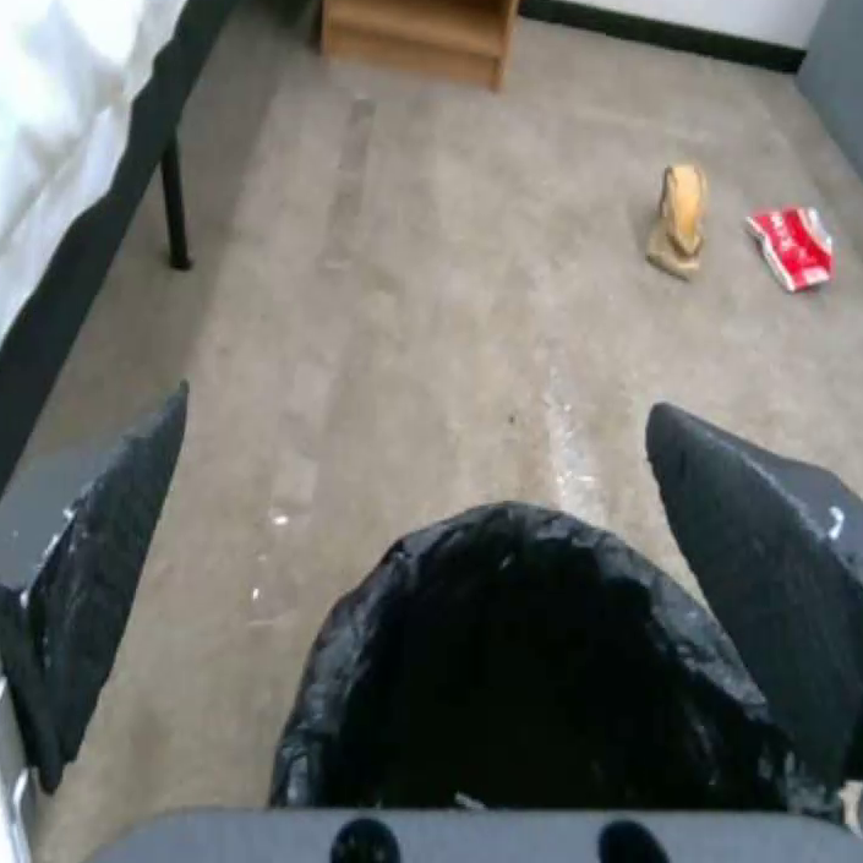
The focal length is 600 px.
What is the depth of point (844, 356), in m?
0.956
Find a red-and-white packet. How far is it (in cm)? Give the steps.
Pixel: (791, 247)
Endpoints: (777, 210), (817, 286)
Size in pixels = sqrt((817 - 777)^2 + (286 - 210)^2) = 86 px
Actual size ≈ 14.7 cm
Distance from the camera = focal length * actual size / size in pixels = 600 * 14.7 / 86 = 102.6 cm
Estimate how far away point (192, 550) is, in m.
0.629
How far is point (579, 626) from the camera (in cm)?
36.2
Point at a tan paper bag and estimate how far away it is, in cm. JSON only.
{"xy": [678, 218], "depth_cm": 99.7}
